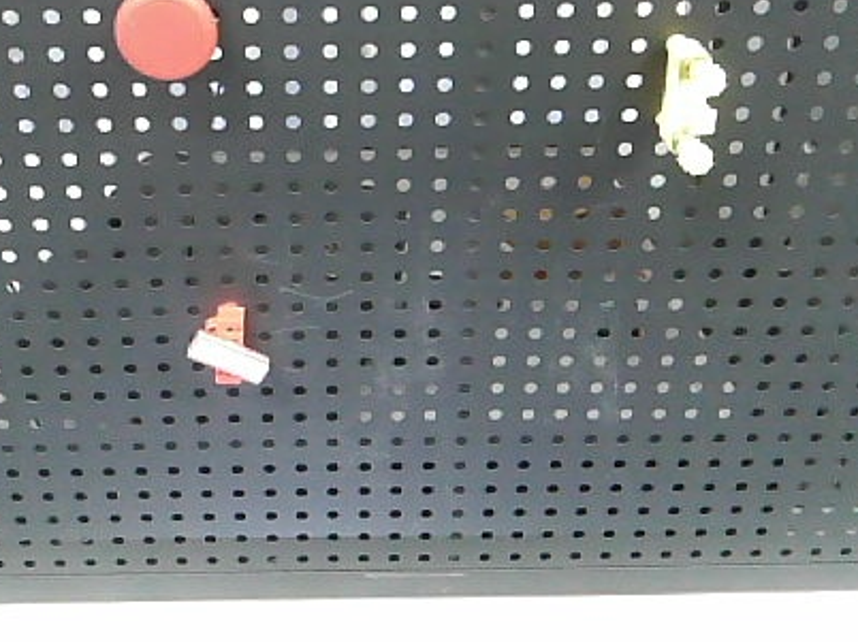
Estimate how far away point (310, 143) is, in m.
0.447
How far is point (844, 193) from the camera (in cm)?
46.4
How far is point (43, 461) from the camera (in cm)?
52.1
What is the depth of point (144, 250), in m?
0.464
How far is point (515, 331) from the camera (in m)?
0.488
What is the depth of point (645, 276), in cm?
47.8
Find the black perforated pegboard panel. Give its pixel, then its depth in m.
(129, 131), 0.439 m
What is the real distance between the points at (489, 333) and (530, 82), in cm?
12.6
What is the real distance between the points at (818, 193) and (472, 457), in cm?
20.6
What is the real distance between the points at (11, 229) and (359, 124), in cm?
15.8
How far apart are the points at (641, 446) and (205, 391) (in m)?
0.217
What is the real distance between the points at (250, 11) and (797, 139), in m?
0.241
